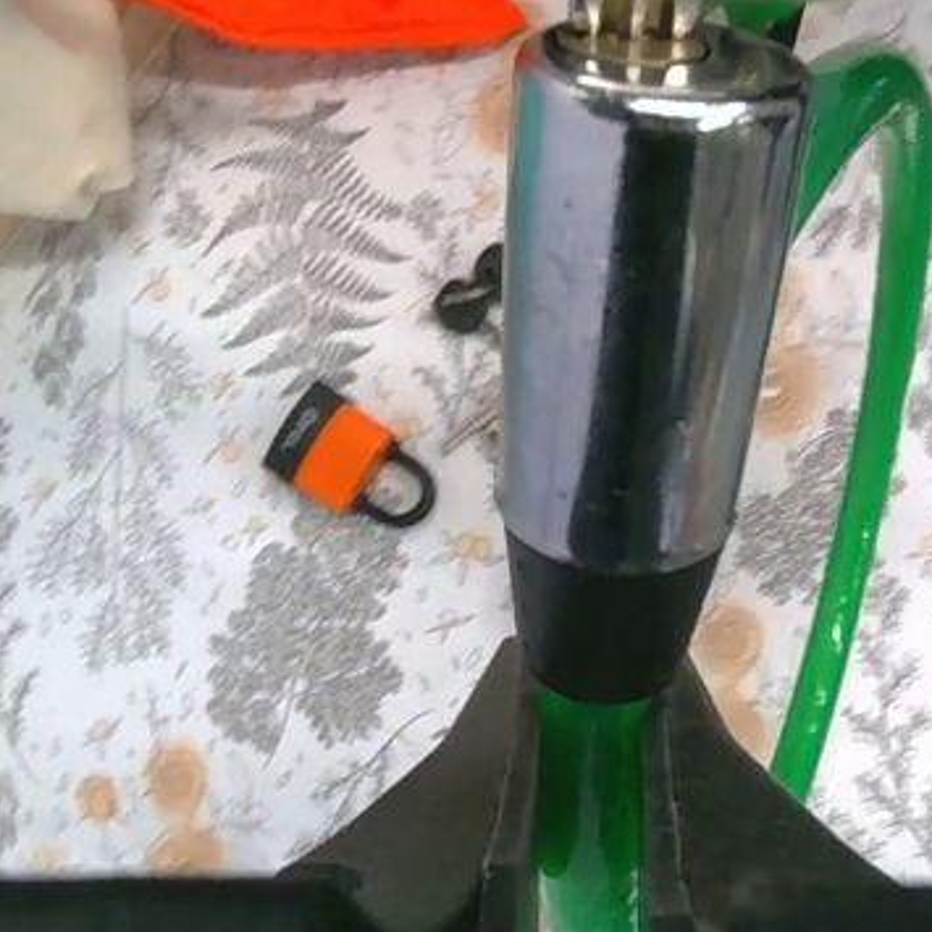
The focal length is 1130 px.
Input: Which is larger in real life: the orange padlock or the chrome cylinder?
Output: The orange padlock
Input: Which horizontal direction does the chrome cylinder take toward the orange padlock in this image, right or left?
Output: Left
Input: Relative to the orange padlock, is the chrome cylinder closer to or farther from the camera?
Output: Closer
